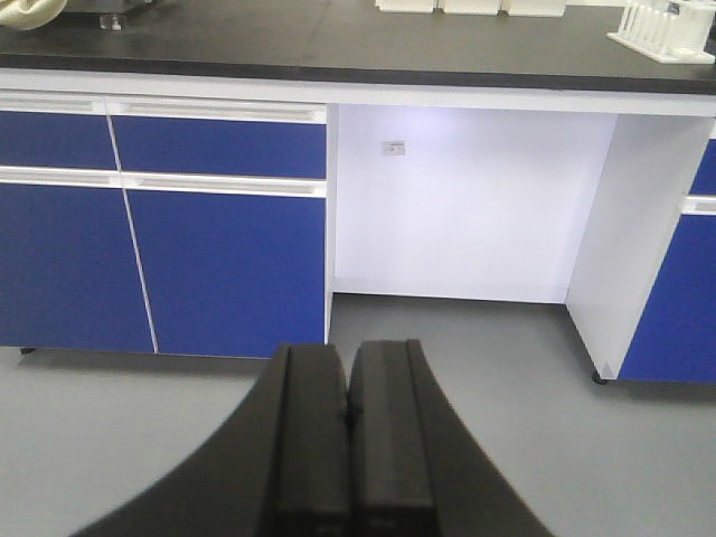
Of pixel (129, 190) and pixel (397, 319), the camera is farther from pixel (397, 319).
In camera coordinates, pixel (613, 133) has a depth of 1.280 metres.
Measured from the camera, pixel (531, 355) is 1.345 metres away.
